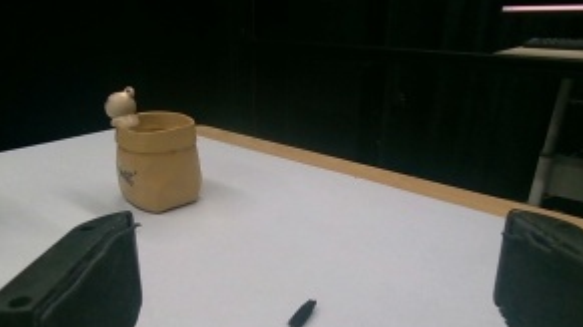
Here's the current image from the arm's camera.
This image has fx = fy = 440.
Prompt: Can I get the width of the small tan cup seen at (157, 163)?
Response: 7.3 cm

Prompt: checking depth order, the pen seen at (299, 319) or the small tan cup seen at (157, 163) nearer the camera?
Response: the pen

